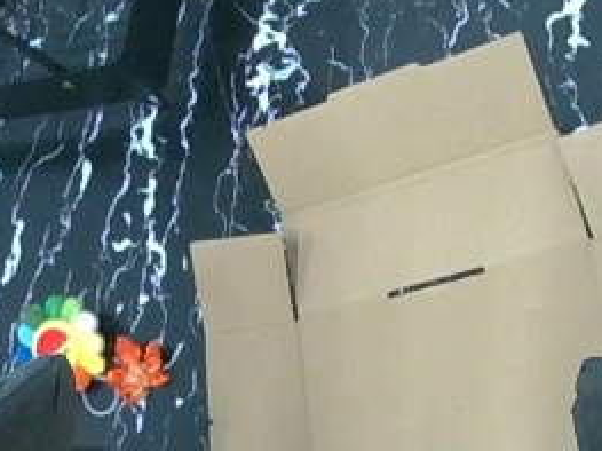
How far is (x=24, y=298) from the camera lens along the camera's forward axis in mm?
677

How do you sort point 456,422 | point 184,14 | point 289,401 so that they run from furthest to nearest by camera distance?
point 184,14, point 289,401, point 456,422

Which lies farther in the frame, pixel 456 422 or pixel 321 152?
pixel 321 152

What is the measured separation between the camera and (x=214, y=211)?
0.615m

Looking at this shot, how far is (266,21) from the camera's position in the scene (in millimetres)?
654

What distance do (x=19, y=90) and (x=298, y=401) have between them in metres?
0.328

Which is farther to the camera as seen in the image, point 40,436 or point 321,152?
point 321,152

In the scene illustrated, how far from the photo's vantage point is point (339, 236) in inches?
21.98

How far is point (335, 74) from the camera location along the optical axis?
0.605 m

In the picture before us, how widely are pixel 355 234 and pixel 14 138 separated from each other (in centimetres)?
33.9

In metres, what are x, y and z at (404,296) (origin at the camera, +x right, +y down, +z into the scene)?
(0.060, 0.042, 0.522)

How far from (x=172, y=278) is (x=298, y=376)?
0.422 feet

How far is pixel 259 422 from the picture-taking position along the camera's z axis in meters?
0.533

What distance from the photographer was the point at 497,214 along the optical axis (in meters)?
0.511

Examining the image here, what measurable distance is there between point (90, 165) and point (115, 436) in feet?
0.700

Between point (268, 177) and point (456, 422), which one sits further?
point (268, 177)

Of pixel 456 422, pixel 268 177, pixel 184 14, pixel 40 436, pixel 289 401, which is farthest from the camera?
pixel 184 14

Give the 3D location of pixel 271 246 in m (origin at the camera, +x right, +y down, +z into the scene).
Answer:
(-0.018, 0.013, 0.561)

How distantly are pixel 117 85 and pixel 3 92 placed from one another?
0.101 meters

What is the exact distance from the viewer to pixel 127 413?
1.942 ft

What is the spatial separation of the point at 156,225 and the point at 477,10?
26.2cm

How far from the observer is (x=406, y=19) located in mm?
593

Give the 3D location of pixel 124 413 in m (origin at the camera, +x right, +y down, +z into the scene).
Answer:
(-0.116, 0.124, 0.593)
